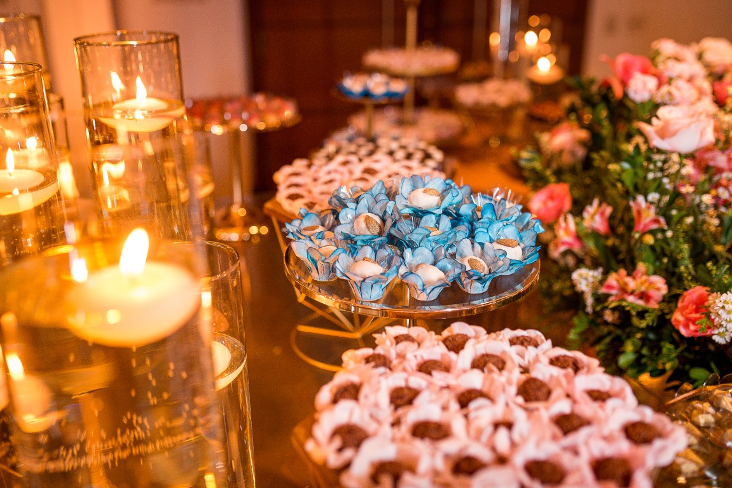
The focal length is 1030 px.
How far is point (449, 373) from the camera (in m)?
0.787
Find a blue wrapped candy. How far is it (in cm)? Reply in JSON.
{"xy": [368, 271], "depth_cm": 86.9}
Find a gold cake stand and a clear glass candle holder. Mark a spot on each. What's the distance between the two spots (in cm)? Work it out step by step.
Gold cake stand: at (383, 309), depth ≈ 85.8 cm
Clear glass candle holder: at (135, 130), depth ≈ 99.1 cm
Offset across the image ≈ 28.6 cm
Depth offset = 99.1 - 85.8 = 13.3 cm
Total distance = √(offset across the image² + depth offset²) = √(28.6² + 13.3²) = 31.5 cm
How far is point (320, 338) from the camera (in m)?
1.075
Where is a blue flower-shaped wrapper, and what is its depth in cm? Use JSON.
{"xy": [427, 196], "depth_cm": 93.4}
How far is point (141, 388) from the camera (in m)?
0.755
